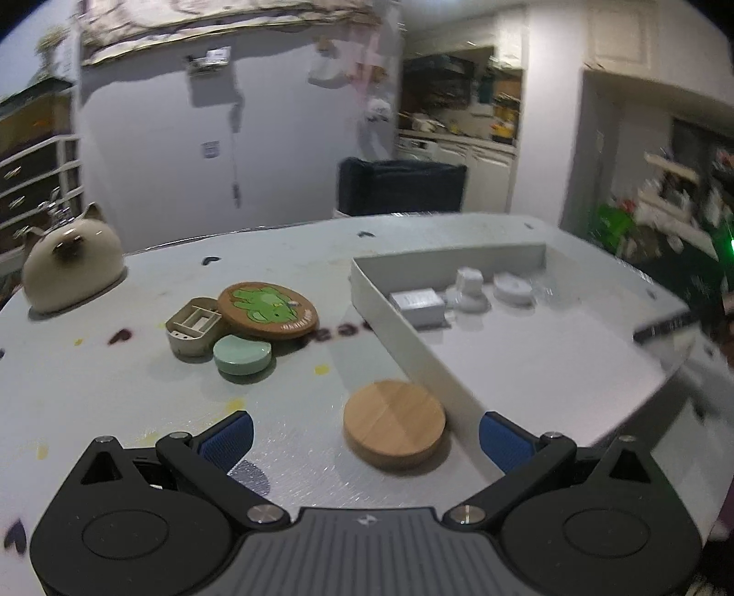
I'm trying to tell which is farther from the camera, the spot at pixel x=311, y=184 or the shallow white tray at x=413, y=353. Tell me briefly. The spot at pixel x=311, y=184 is the farther one.
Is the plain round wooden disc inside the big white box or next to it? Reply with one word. Next
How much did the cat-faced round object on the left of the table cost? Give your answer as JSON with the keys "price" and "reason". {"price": null, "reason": "I can't tell what it cost from a photo."}
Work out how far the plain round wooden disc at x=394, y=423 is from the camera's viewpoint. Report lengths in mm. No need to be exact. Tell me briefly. Roughly 212 mm from the viewpoint.
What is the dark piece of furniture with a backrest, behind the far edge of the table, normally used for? It looks like a chair, which is normally used for sitting on.
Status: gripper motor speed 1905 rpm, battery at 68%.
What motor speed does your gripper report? My gripper motor speed is reported as 1905 rpm.
